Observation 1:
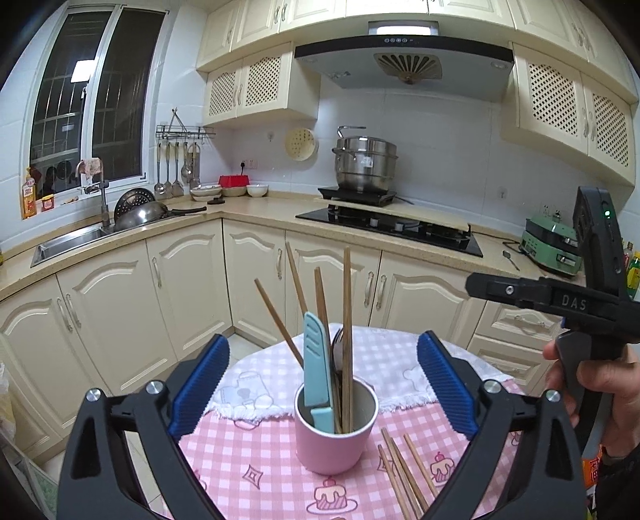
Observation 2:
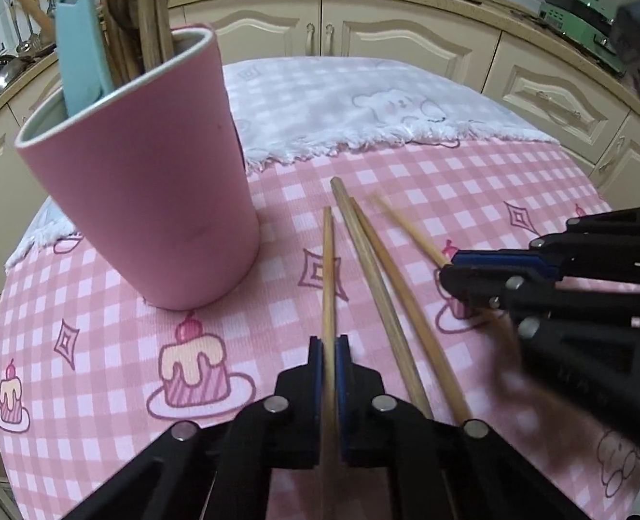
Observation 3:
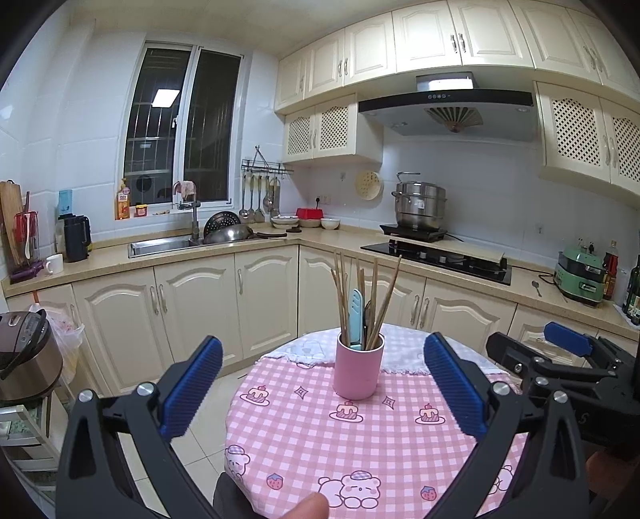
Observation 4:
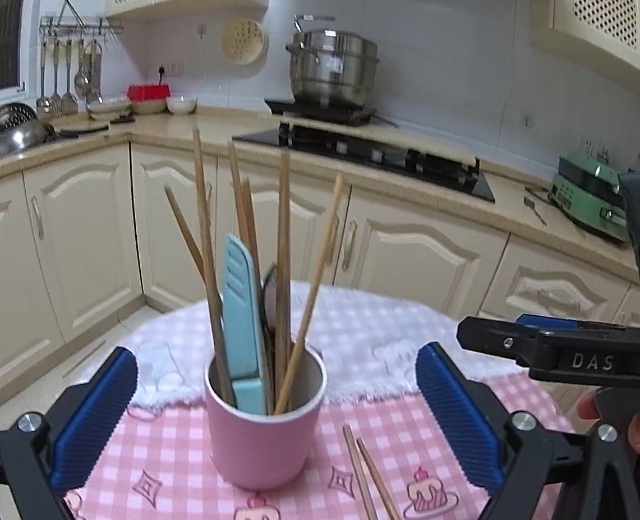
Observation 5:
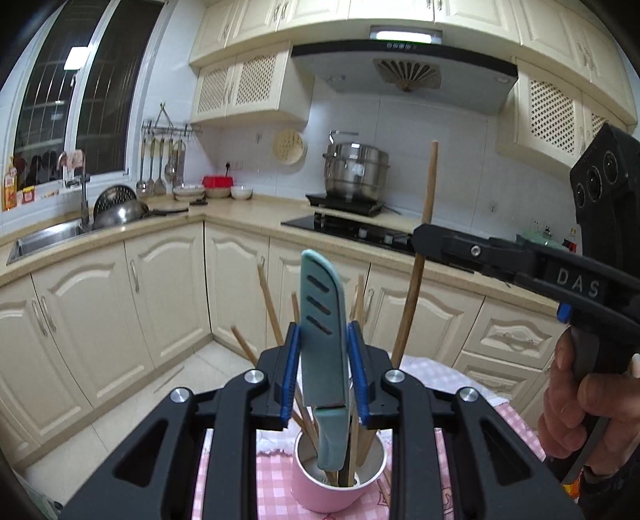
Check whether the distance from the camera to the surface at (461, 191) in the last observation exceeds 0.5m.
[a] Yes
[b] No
a
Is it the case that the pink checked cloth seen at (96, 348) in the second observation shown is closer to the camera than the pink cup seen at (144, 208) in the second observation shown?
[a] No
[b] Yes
a
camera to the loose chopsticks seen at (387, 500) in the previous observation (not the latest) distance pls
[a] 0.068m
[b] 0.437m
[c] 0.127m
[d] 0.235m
d
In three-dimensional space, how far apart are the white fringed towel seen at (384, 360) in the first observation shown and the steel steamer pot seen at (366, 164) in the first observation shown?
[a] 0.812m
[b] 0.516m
a
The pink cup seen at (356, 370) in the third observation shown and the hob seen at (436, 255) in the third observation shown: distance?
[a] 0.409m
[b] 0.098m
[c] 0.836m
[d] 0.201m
c
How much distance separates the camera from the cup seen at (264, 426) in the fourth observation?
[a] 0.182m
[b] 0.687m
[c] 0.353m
a
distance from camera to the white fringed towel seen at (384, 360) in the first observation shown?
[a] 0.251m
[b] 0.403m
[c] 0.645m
b
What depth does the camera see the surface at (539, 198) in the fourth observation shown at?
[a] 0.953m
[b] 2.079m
a
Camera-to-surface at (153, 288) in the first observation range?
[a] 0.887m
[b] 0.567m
a
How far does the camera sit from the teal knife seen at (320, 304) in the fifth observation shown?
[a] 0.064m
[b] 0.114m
b
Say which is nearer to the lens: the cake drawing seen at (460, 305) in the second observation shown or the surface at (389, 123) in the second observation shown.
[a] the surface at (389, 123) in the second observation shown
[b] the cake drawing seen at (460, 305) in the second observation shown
b
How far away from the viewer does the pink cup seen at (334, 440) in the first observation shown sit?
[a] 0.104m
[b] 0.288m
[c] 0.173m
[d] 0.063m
c
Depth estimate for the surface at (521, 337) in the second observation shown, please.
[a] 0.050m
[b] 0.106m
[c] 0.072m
c
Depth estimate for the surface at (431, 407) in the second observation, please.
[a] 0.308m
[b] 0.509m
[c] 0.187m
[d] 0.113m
d
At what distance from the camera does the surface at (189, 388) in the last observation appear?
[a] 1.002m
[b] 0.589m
a
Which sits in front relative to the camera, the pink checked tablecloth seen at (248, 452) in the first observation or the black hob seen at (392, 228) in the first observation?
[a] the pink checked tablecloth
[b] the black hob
a
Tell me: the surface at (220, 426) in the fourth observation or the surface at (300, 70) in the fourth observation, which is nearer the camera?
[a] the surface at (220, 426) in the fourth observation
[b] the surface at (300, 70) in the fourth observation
a
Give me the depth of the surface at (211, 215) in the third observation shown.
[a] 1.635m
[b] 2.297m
a
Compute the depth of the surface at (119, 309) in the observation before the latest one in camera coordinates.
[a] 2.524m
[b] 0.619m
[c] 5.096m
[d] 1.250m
d
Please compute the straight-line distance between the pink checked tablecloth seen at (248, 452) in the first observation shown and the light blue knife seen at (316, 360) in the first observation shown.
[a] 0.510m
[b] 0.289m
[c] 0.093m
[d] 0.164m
d
